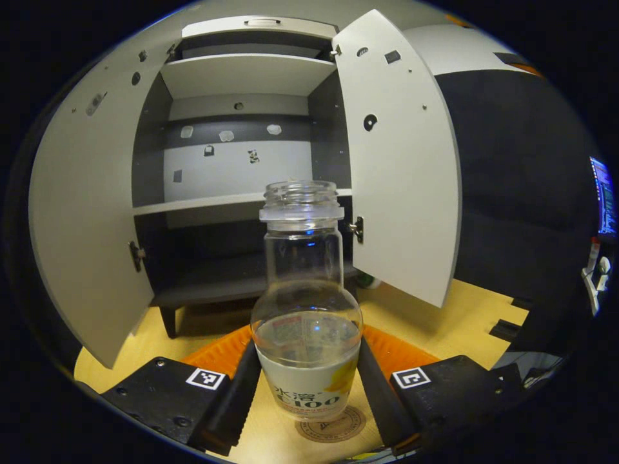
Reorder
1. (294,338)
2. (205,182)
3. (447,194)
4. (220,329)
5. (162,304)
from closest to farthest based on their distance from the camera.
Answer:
(294,338), (447,194), (162,304), (220,329), (205,182)

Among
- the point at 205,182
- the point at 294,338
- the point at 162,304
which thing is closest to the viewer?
the point at 294,338

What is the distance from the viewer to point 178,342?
33.0 cm

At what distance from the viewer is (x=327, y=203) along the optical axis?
0.092 meters

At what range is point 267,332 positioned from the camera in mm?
93

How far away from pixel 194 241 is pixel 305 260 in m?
0.552

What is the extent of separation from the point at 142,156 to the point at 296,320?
498 millimetres

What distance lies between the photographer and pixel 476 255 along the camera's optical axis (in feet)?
2.612

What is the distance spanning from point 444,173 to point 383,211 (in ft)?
0.474

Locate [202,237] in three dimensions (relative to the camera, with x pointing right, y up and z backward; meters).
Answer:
(-0.308, -0.017, -0.540)

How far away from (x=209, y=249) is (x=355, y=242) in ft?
1.356

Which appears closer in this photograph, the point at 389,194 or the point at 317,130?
the point at 389,194

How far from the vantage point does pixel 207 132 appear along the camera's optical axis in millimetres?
518

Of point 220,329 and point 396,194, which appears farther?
point 220,329

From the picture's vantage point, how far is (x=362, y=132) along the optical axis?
360 millimetres

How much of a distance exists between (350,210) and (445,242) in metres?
0.255

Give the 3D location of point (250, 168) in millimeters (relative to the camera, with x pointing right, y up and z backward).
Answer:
(-182, 224, -594)

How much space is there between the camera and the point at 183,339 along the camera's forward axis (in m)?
0.342

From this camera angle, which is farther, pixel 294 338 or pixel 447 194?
pixel 447 194

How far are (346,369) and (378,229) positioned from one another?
31.1cm

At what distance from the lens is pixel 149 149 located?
0.357 meters

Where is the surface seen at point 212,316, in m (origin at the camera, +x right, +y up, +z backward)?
(-0.251, -0.248, -0.449)

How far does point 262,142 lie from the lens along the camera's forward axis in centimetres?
59.0
